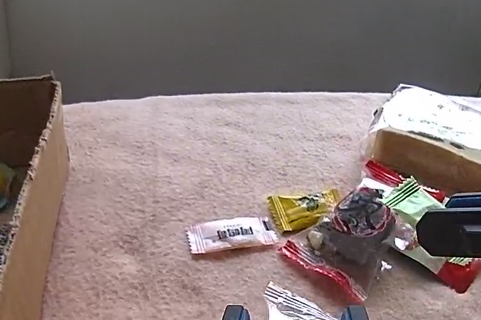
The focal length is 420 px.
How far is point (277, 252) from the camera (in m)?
0.232
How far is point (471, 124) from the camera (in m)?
0.310
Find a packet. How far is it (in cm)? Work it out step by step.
Position in the image: (225, 234)
Opposite edges: (187, 240), (274, 228)
Size in the image = sqrt((274 - 187)**2 + (240 - 228)**2) = 88 px
True size ~ 5.0 cm
Distance = focal length * true size / size in the image = 420 * 5.0 / 88 = 23.9 cm
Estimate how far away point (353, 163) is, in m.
0.311
